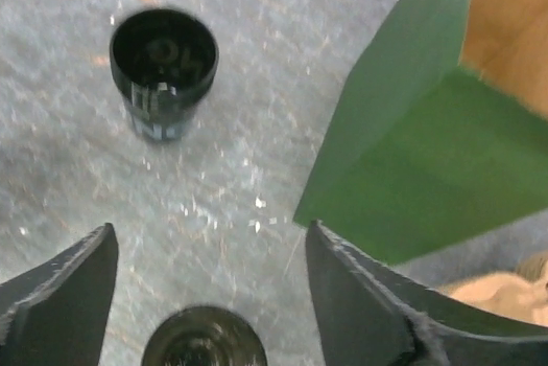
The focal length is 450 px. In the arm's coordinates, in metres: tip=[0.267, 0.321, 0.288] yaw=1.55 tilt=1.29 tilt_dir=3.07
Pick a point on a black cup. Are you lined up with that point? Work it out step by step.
Black cup: pixel (164, 47)
Spot straight below the gripper: (164, 321)
Gap right in the picture ≈ -0.015 m
Gap up in the picture ≈ 0.238 m
Picture right, in the arm's axes = (cos(yaw), sin(yaw)) = (cos(1.55), sin(1.55)) = (0.021, 1.000)
Picture up, in the arm's axes = (-sin(yaw), cos(yaw)) = (-1.000, 0.021)
Move = gap right × picture right + gap up × picture up = -0.015 × (0.021, 1.000) + 0.238 × (-1.000, 0.021) = (-0.238, -0.010) m
New position = tip + move = (0.267, 0.321) + (-0.238, -0.010) = (0.029, 0.311) m
Distance to move = √((-0.238)² + (-0.010)²) = 0.238 m
Lined up (within 0.02 m)? 0.238 ≥ 0.02, so no
